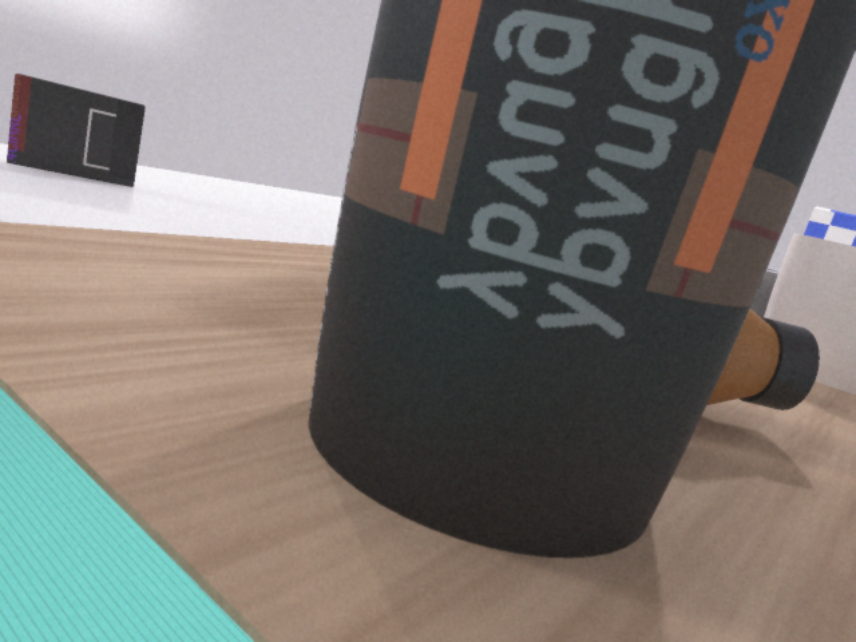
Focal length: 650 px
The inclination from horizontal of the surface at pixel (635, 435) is 86°.
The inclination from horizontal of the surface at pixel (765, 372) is 88°.
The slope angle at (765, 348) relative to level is 66°.
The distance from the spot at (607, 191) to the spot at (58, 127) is 15.2 inches.
